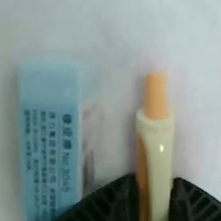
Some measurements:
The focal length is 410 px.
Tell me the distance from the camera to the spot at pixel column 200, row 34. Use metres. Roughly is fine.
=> 0.12 meters
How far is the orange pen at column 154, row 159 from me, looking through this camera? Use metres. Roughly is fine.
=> 0.13 meters
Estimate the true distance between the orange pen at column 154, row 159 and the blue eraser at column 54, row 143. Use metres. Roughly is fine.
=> 0.03 meters
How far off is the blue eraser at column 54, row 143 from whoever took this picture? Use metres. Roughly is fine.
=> 0.12 meters
